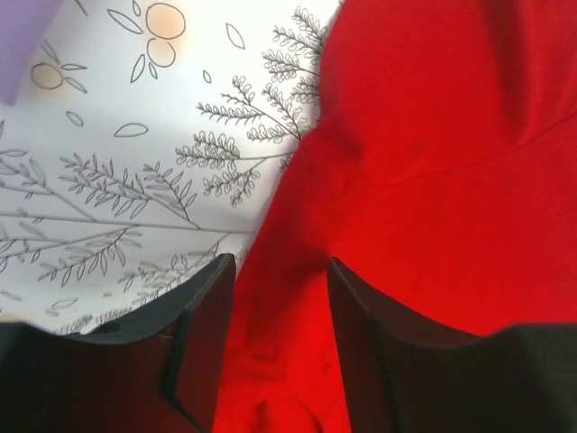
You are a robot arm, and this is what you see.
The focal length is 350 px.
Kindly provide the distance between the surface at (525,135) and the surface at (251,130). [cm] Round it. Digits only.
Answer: 15
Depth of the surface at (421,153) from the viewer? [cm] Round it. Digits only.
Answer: 16
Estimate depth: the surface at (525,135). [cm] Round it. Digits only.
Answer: 19
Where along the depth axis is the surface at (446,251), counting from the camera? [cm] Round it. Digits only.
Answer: 20
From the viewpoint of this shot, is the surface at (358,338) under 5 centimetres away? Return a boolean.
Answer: false
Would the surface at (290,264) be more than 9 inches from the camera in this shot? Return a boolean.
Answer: false
